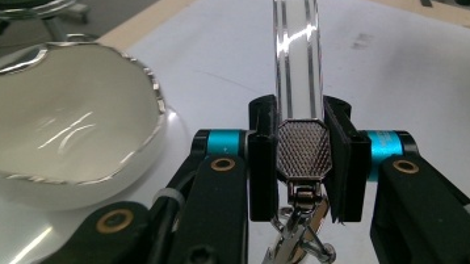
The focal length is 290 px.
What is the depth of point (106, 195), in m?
0.211
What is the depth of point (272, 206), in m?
0.081
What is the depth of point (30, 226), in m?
0.221
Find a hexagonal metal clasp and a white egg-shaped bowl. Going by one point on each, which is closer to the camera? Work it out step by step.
Hexagonal metal clasp: at (303, 149), depth: about 8.8 cm
White egg-shaped bowl: at (70, 120), depth: about 25.2 cm
Comparison: 8.8 < 25.2
Closer to the camera: hexagonal metal clasp
